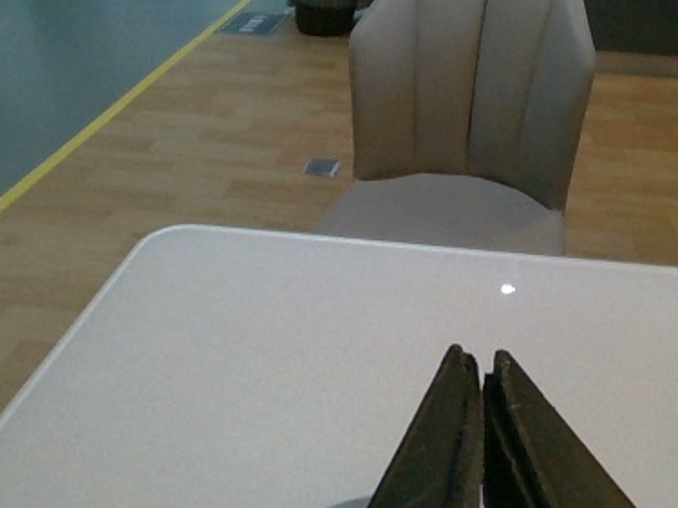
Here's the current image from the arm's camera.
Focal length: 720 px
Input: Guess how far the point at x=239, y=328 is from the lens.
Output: 68.0 cm
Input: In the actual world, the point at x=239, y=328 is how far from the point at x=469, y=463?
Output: 61.5 cm
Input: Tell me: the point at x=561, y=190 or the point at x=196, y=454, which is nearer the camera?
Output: the point at x=196, y=454
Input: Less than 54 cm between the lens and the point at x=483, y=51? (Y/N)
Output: N
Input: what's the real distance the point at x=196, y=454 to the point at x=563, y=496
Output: 51.4 cm
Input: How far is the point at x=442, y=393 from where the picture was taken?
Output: 8.7 cm
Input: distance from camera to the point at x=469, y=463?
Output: 7.5 cm
